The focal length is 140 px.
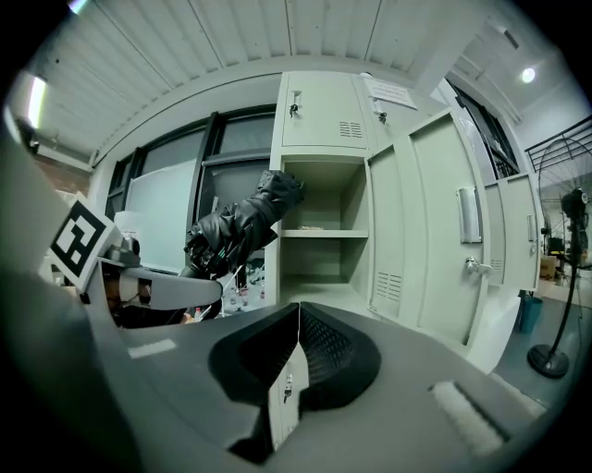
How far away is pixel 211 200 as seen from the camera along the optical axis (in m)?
1.24

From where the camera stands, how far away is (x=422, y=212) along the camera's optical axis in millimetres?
204

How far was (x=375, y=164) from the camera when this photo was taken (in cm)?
32.9

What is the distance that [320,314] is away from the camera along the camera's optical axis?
0.08 metres

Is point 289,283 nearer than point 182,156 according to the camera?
Yes

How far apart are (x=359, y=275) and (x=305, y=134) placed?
0.47 meters

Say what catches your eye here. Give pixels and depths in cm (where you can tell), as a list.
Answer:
- pedestal fan [573, 204]
- shelf [320, 232]: 38.4 cm

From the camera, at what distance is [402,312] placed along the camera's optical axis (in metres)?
0.23

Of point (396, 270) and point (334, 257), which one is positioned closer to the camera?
point (396, 270)

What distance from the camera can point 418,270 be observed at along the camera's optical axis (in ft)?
0.68

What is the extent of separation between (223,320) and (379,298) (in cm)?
35.9

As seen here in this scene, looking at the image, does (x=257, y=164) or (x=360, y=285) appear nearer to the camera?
(x=360, y=285)

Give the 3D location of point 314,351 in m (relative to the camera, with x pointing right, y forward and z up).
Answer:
(0.012, 0.080, -0.081)

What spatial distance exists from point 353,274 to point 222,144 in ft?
5.42

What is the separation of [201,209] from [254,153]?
2.539ft

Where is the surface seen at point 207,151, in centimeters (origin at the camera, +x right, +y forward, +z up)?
(-96.4, 121.6, 88.5)

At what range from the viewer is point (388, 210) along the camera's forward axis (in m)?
0.29

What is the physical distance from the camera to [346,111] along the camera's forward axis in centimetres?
34.4
